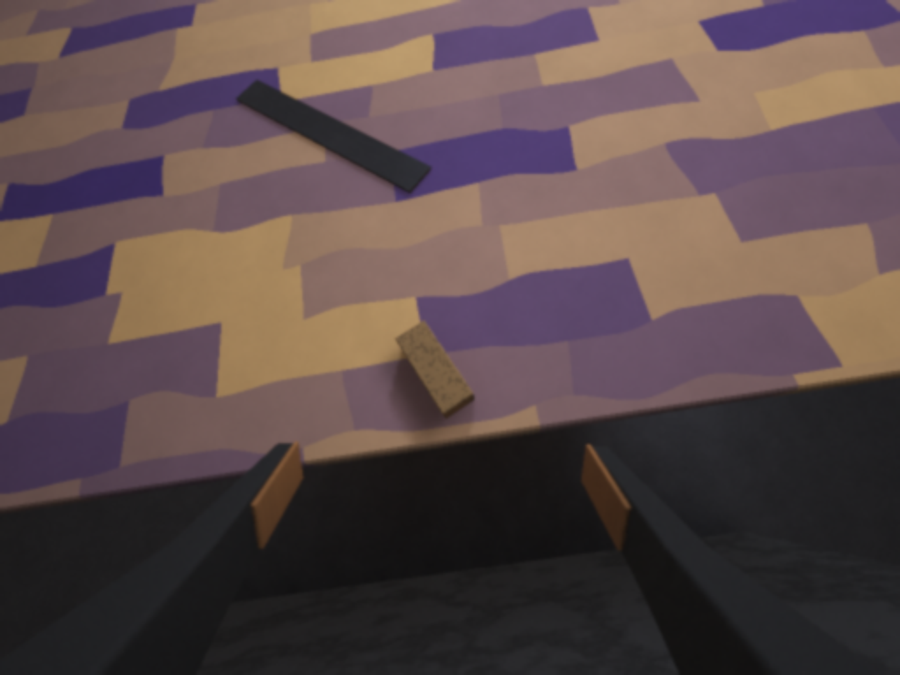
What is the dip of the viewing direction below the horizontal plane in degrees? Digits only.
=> 69
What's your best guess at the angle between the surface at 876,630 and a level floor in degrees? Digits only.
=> 90
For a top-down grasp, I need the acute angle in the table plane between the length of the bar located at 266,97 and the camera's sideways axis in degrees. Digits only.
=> 36
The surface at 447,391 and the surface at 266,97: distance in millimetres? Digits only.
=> 356
